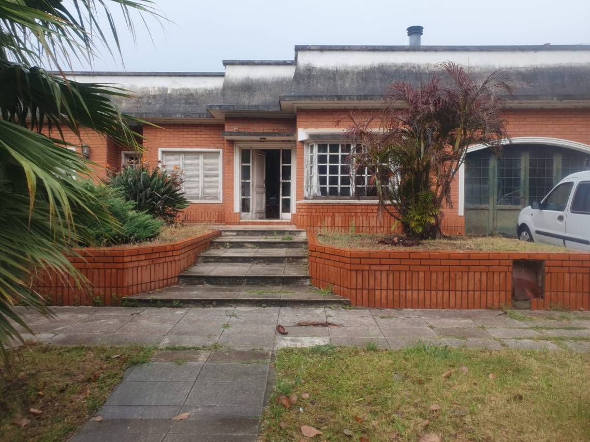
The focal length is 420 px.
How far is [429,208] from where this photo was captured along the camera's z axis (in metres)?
6.71

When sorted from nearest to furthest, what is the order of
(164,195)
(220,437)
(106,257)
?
(220,437)
(106,257)
(164,195)

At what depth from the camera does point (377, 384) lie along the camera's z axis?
11.5ft

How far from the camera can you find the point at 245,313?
5559mm

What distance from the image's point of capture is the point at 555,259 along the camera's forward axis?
585 cm

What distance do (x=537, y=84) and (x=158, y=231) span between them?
32.7 feet

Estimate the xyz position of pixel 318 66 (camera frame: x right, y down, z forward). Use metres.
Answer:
(0.62, -4.11, 11.02)

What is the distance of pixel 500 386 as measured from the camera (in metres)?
3.46

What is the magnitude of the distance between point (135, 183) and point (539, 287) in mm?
7354

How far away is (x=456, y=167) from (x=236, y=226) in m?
5.82

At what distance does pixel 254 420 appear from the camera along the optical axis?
3.06 meters

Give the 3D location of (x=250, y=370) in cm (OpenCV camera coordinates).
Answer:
(-41, 138, 383)

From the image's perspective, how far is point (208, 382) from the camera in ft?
11.9

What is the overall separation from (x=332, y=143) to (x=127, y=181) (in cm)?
475

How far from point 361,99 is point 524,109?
4.11 metres

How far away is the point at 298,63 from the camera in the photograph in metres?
11.0

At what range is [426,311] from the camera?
5.72 m

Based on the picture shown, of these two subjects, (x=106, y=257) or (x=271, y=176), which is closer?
(x=106, y=257)

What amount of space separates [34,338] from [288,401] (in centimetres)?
304

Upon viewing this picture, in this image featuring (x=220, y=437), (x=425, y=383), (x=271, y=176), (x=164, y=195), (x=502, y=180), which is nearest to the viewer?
(x=220, y=437)

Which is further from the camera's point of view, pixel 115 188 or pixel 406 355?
pixel 115 188

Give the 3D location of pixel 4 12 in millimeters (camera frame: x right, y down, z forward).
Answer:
(-1676, -1208, 2400)

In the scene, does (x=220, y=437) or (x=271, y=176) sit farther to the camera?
(x=271, y=176)
